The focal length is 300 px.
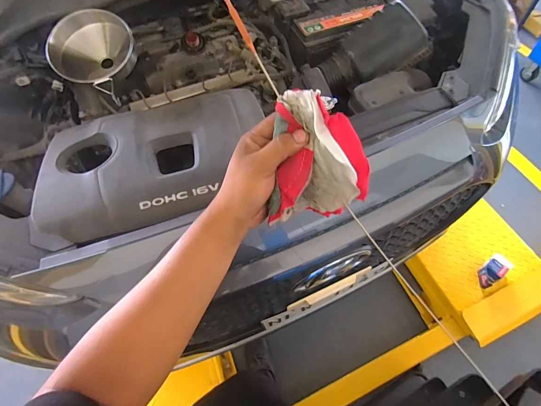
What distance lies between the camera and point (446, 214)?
0.76 meters

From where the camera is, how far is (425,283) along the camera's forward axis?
126.6 cm

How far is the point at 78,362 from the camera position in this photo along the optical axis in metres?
0.29

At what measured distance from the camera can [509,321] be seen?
1108 millimetres

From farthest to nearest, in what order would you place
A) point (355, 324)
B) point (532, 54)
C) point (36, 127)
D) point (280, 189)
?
point (532, 54)
point (355, 324)
point (36, 127)
point (280, 189)

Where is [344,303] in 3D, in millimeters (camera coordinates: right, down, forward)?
(335, 448, 1328)

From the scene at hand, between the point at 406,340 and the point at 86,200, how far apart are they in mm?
1301

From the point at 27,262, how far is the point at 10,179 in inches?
9.33

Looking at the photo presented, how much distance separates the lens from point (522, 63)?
6.332 feet

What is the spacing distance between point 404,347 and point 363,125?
1049 millimetres

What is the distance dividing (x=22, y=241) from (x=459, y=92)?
96.1 centimetres

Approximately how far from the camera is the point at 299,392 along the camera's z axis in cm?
121.9

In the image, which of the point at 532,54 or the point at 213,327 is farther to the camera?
the point at 532,54

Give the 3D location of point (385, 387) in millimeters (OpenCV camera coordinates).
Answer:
(450, 716, 1158)

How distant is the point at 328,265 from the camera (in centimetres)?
63.5

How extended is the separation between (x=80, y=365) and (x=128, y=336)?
42mm

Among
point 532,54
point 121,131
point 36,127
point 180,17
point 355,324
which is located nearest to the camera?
point 121,131

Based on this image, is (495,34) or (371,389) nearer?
(495,34)

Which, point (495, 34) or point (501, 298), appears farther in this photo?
point (501, 298)

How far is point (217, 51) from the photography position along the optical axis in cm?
80.7

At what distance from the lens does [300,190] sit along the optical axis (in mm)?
318

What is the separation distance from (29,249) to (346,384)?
1.16 metres

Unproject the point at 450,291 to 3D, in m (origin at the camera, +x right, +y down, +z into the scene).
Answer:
(0.761, 0.370, 1.216)
